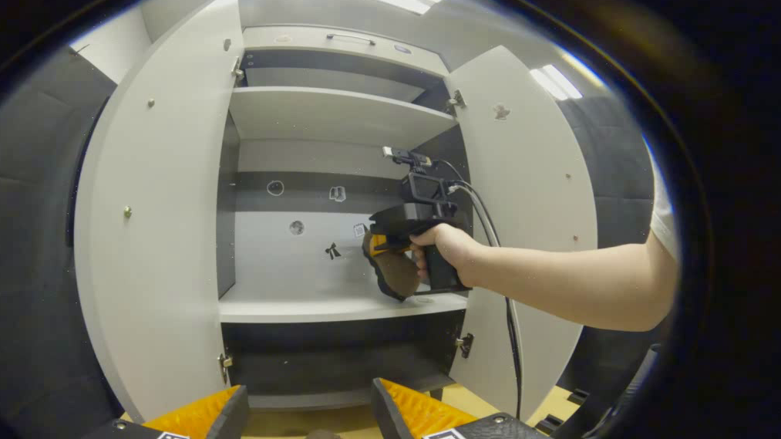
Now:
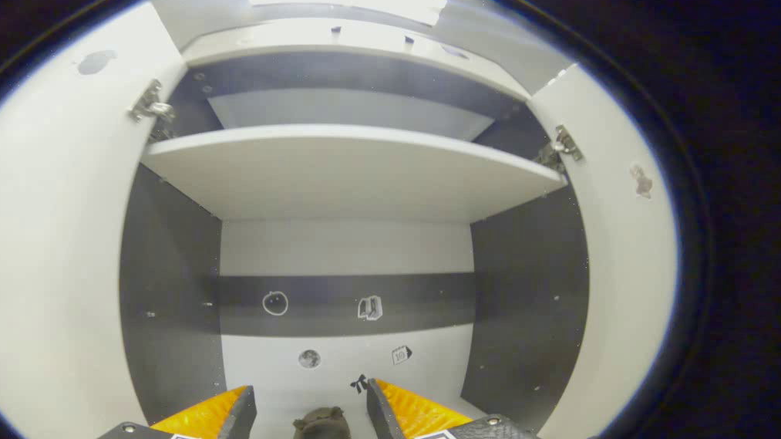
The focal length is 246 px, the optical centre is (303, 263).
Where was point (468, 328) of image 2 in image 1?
hidden
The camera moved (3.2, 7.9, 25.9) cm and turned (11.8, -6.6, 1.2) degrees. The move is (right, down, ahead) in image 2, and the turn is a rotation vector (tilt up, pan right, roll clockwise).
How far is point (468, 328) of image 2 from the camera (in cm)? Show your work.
Match in image 1: hidden, so can't triangulate
Estimated depth ~ 40.2 cm
